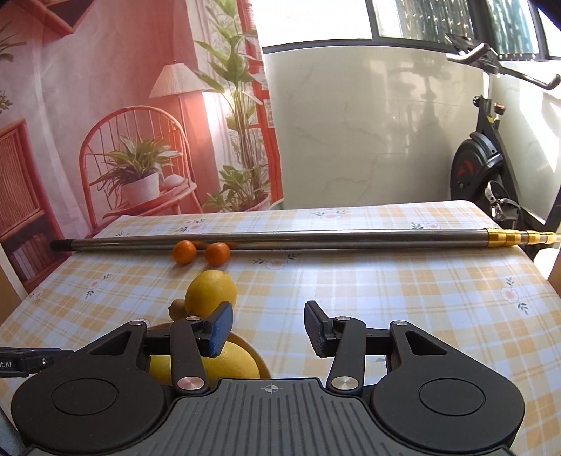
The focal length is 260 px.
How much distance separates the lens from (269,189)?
4.121 feet

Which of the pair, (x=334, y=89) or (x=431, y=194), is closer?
(x=334, y=89)

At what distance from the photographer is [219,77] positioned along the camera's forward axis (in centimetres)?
88.2

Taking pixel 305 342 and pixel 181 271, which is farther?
pixel 181 271

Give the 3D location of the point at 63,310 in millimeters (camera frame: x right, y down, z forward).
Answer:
(-340, 108, 328)

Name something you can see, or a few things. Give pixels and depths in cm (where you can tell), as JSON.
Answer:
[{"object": "exercise bike", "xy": [486, 168], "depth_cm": 72.1}, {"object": "long metal pole", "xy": [315, 239], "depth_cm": 36.7}, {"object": "bowl", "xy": [258, 358]}, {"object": "loose citrus", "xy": [211, 293], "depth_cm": 26.1}]

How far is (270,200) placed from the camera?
4.205 ft

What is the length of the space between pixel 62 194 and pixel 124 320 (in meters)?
0.570

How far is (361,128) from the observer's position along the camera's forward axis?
1.221 m

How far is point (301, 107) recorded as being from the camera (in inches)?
48.01

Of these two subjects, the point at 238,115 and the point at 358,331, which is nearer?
the point at 358,331

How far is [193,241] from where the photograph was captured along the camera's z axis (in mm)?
416

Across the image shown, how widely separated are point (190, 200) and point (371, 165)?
964 mm

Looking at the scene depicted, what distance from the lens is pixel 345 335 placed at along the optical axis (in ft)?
0.274

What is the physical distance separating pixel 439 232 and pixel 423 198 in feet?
4.008

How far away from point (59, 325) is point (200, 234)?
0.283 m

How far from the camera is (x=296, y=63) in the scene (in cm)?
110.2

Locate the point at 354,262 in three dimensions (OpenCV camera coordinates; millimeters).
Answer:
(116, 22, 338)
